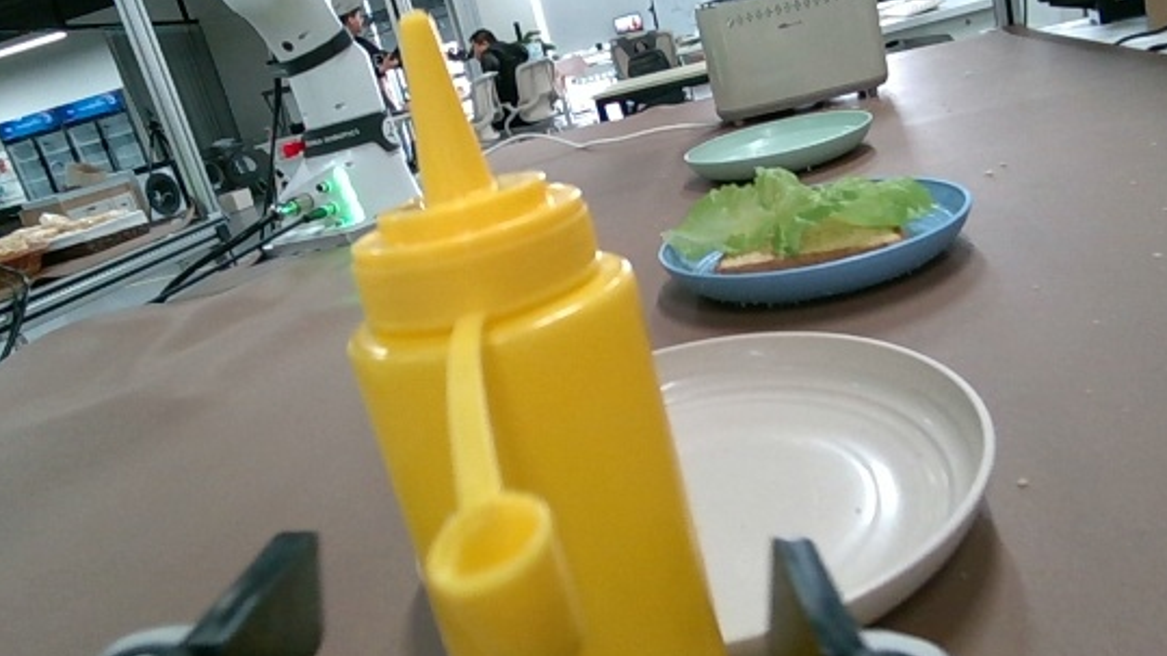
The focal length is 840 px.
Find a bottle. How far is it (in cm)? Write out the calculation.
Position in the image: (559, 470)
Edges: (379, 439), (654, 372)
Apparent size = √((654 − 379)² + (439 − 372)²) = 283 px
True size ≈ 4.2 cm
Depth = focal length × true size ÷ apparent size = 840 × 4.2 ÷ 283 = 12.5 cm
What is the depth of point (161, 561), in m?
0.367
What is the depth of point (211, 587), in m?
0.336
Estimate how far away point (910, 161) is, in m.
0.752
